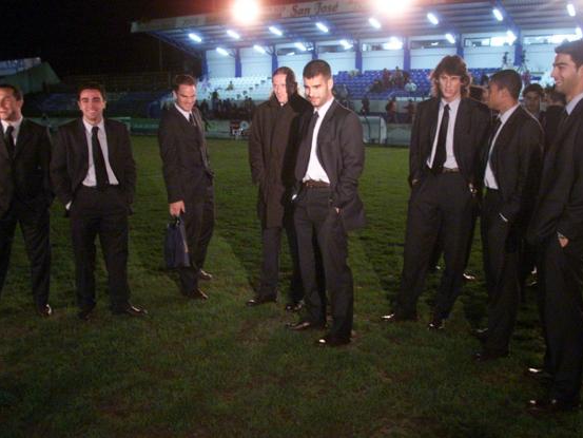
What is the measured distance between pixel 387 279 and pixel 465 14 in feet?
97.0

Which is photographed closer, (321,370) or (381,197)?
(321,370)

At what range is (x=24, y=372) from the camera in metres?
4.06

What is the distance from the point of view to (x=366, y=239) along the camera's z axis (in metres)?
8.03

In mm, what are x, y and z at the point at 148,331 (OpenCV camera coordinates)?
(-1212, 954, 4779)

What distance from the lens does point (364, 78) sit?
3682 cm

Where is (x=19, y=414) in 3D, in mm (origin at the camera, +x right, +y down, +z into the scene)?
(-1674, 1200, 3483)

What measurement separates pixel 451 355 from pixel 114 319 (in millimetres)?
2923

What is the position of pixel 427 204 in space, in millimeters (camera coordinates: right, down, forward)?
(1152, -125, 4776)

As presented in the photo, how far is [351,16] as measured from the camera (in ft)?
114

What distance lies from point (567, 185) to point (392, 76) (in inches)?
1272

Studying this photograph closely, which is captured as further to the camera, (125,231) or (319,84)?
(125,231)

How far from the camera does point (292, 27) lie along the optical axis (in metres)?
38.0

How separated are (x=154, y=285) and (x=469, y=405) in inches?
142

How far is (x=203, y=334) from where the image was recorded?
15.6 feet

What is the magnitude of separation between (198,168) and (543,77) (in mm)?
29918

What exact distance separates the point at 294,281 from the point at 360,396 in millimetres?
1868

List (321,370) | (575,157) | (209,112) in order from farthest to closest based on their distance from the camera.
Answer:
1. (209,112)
2. (321,370)
3. (575,157)

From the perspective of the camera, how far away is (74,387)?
3810 mm

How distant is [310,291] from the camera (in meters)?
4.78

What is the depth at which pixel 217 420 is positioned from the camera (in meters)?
3.40

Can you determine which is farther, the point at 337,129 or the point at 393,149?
the point at 393,149

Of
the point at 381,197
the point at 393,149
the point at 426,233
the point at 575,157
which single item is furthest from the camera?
the point at 393,149
